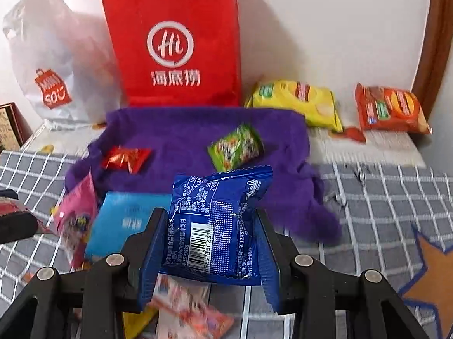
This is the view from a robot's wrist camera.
Towing the puffy blue packet @ <210, 239> and the green packet @ <242, 144> away from the lens together, is the puffy blue packet @ <210, 239> the trailing one? Answer: yes
A scan reads the image's pixels row by row starting from the top. Which does it reach first, the green packet @ <242, 144> or the puffy blue packet @ <210, 239>? Answer: the green packet
